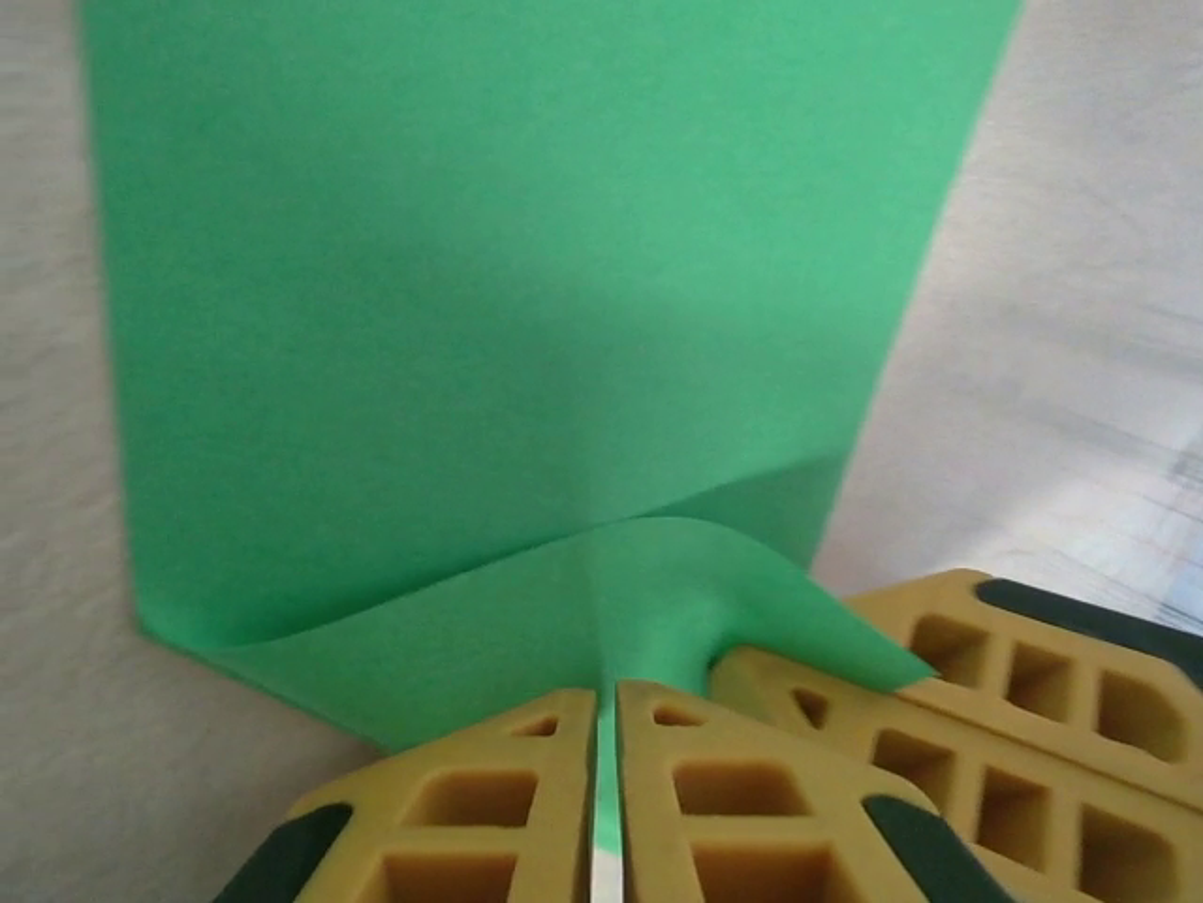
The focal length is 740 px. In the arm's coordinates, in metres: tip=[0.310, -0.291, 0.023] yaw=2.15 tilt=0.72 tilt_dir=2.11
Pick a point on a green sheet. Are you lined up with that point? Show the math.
Green sheet: pixel (485, 283)
Spot straight below the gripper: (573, 690)
Error right in the picture ≈ -0.010 m
Error up in the picture ≈ 0.056 m
Picture right, in the arm's axes = (cos(yaw), sin(yaw)) = (cos(2.15), sin(2.15)) = (-0.547, 0.837)
Picture up, in the arm's axes = (-sin(yaw), cos(yaw)) = (-0.837, -0.547)
Move = error right · picture right + error up · picture up = -0.010 · (-0.547, 0.837) + 0.056 · (-0.837, -0.547) = (-0.041, -0.039) m
Target = tip + move = (0.310, -0.291) + (-0.041, -0.039) = (0.269, -0.330) m
Length of the move = √((-0.041)² + (-0.039)²) = 0.057 m
Lined up (within 0.02 m)? 0.057 ≥ 0.02, so no
